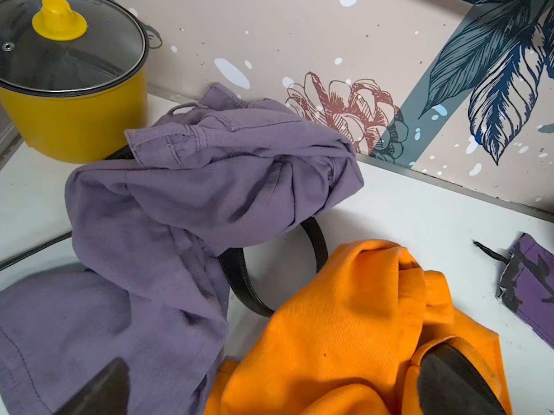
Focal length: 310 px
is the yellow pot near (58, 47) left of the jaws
Yes.
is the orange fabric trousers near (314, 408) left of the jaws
No.
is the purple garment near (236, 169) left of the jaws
Yes.
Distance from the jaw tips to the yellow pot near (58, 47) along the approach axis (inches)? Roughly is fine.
About 11 in.
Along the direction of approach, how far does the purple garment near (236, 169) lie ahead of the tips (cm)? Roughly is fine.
About 24 cm.
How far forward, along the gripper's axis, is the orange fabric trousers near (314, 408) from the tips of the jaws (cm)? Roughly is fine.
About 8 cm.
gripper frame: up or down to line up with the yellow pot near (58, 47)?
Up.
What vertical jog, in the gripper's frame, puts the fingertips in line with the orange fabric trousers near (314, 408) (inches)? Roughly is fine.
6 in down.
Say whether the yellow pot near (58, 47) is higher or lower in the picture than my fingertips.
Higher.
